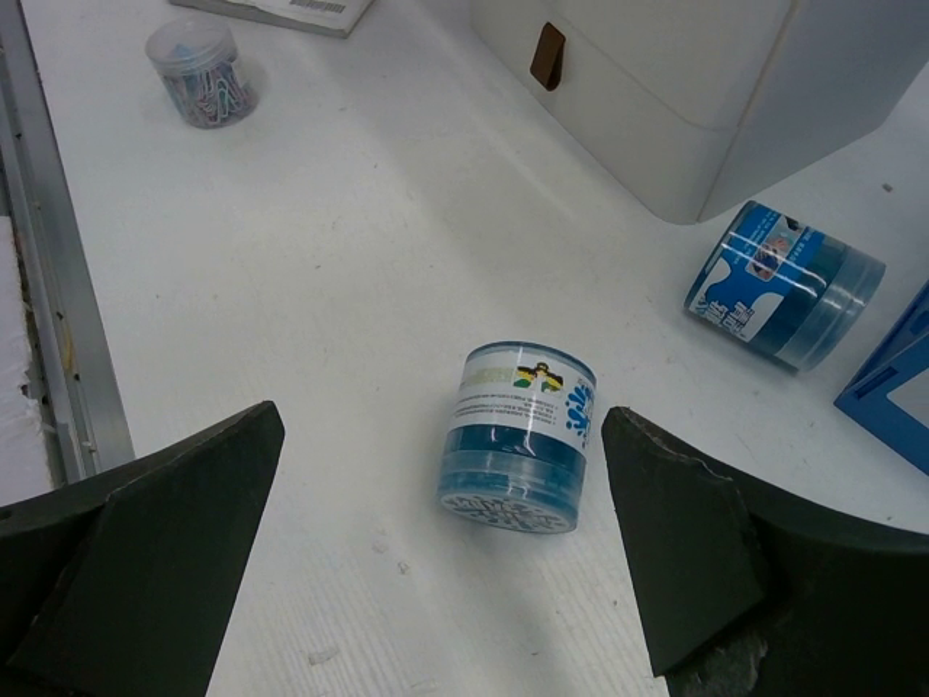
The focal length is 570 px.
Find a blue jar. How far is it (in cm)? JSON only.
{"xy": [514, 461], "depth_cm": 23.0}
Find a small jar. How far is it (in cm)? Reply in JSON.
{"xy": [192, 51], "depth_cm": 39.1}
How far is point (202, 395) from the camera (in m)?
0.32
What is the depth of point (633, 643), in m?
0.25
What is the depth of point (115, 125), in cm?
43.4
